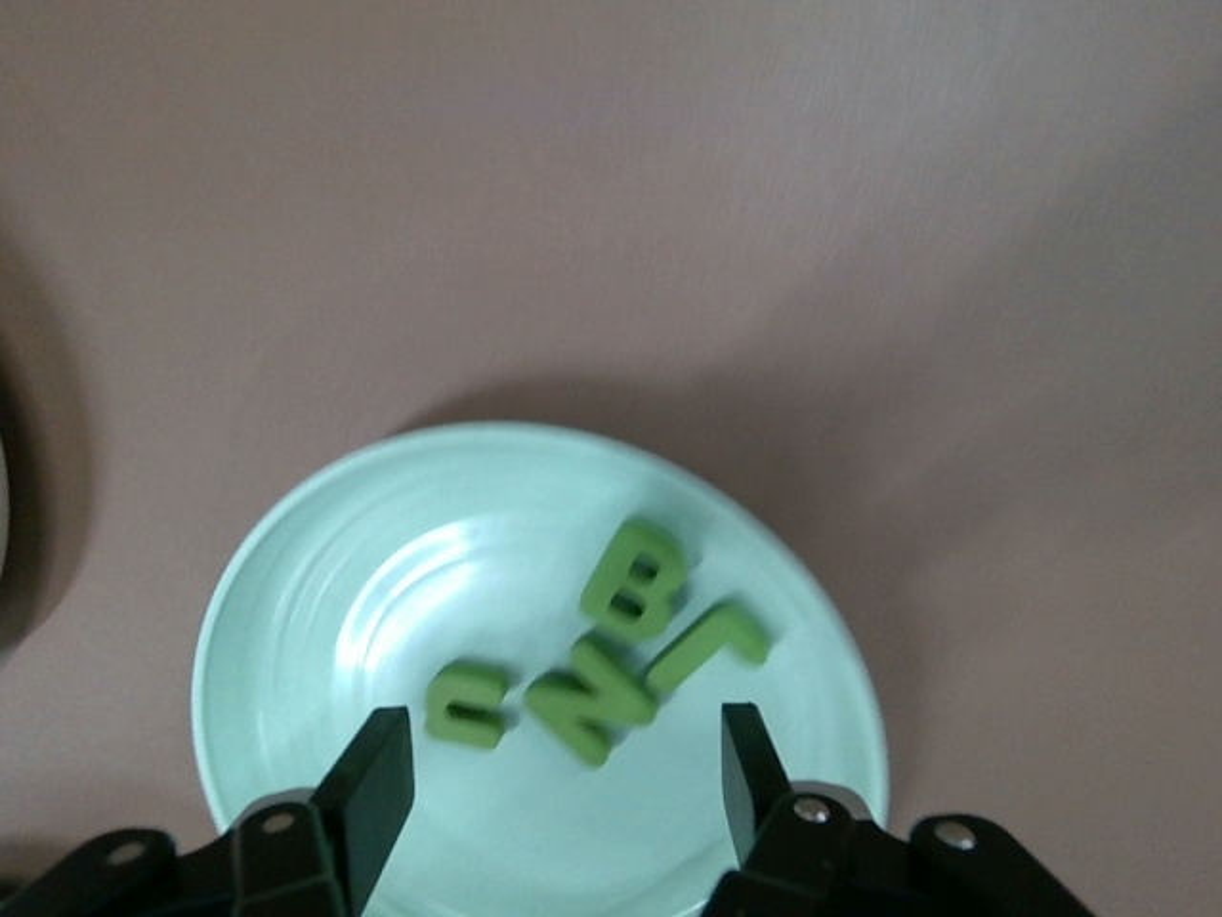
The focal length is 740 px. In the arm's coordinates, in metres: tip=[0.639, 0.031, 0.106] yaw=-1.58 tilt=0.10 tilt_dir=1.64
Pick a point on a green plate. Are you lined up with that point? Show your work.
Green plate: pixel (499, 507)
Where the gripper would land: (601, 625)
Error right in the image ≈ -0.029 m
Error up in the image ≈ 0.039 m
Image right, in the arm's axes = (cos(yaw), sin(yaw)) = (cos(-1.58), sin(-1.58)) = (-0.009, -1.000)
Image up, in the arm's axes = (-sin(yaw), cos(yaw)) = (1.000, -0.009)
Move = error right · image right + error up · image up = -0.029 · (-0.009, -1.000) + 0.039 · (1.000, -0.009) = (0.039, 0.029) m
New position = tip + move = (0.639, 0.031) + (0.039, 0.029) = (0.678, 0.060) m
Length of the move = √(0.039² + 0.029²) = 0.049 m
Lined up (within 0.02 m)? 0.049 ≥ 0.02, so no
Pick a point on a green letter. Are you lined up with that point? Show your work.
Green letter: pixel (634, 583)
Where the gripper would land: (601, 625)
Error right in the image ≈ 0.012 m
Error up in the image ≈ 0.017 m
Image right, in the arm's axes = (cos(yaw), sin(yaw)) = (cos(-1.58), sin(-1.58)) = (-0.009, -1.000)
Image up, in the arm's axes = (-sin(yaw), cos(yaw)) = (1.000, -0.009)
Move = error right · image right + error up · image up = 0.012 · (-0.009, -1.000) + 0.017 · (1.000, -0.009) = (0.017, -0.012) m
New position = tip + move = (0.639, 0.031) + (0.017, -0.012) = (0.656, 0.019) m
Length of the move = √(0.017² + (-0.012)²) = 0.021 m
Lined up (within 0.02 m)? 0.021 ≥ 0.02, so no
